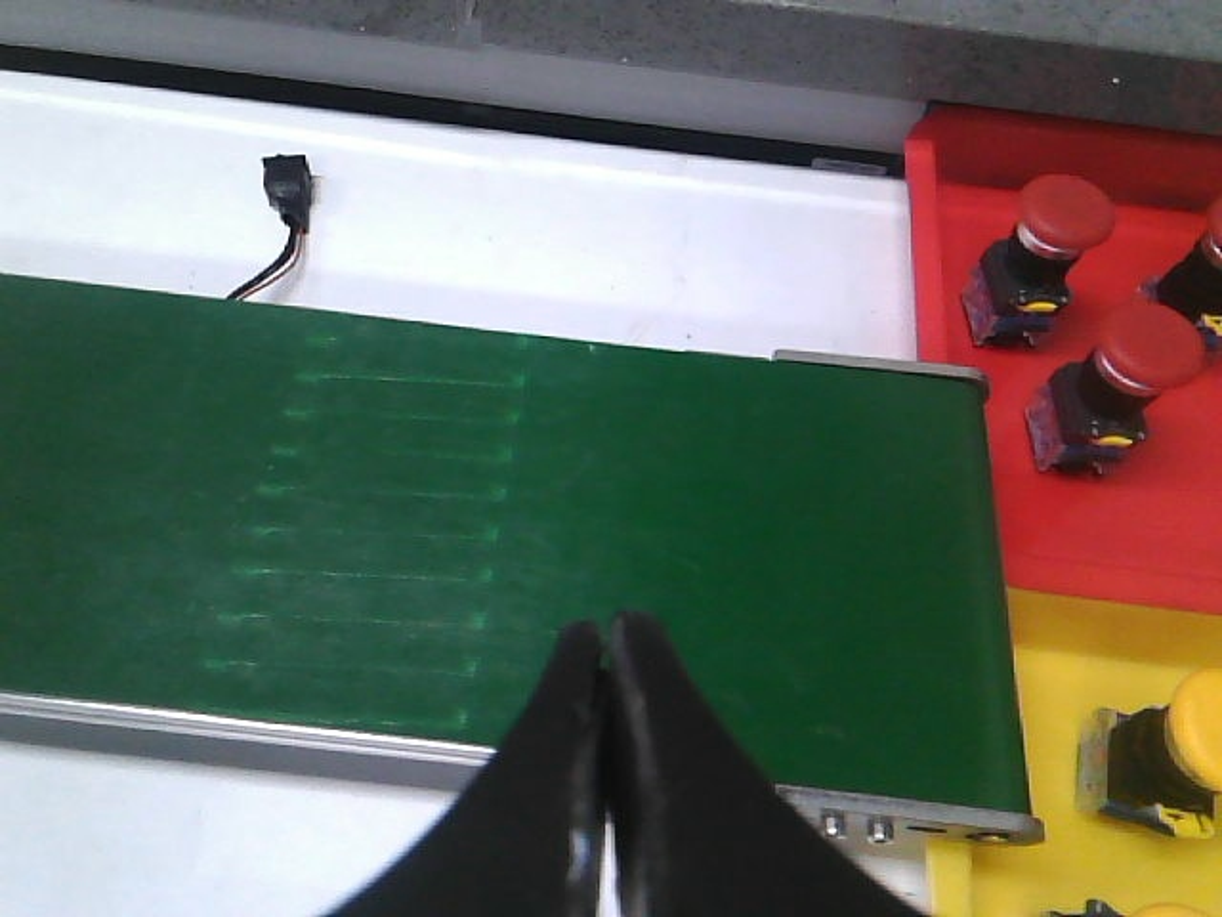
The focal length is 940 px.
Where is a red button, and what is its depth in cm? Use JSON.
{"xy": [1066, 211], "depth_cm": 37.1}
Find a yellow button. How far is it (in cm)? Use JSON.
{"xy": [1194, 715], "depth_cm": 27.7}
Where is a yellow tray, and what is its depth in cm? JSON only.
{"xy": [1089, 654], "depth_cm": 35.8}
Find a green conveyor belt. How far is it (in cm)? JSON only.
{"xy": [281, 514], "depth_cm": 30.2}
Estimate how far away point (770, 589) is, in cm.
29.7
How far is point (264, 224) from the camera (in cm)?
45.1
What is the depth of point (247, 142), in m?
0.48
